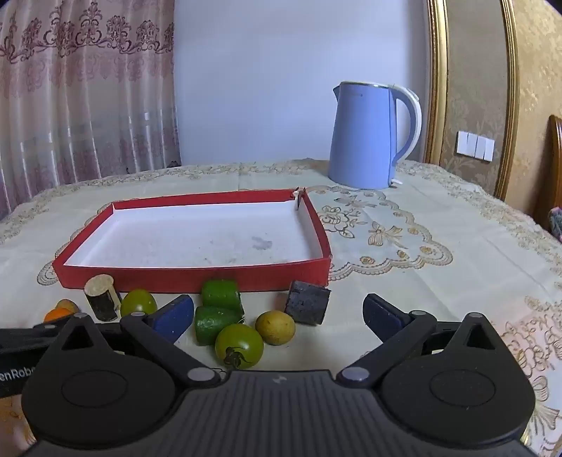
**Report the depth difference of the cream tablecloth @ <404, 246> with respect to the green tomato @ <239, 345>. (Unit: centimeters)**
Looks like 16 cm.

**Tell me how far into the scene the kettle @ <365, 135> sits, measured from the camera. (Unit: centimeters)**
I'd say 49 cm.

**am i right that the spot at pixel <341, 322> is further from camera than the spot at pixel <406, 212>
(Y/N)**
N.

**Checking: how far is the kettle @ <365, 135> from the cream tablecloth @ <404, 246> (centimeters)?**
Roughly 27 cm.

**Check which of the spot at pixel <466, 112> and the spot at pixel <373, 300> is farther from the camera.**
the spot at pixel <466, 112>

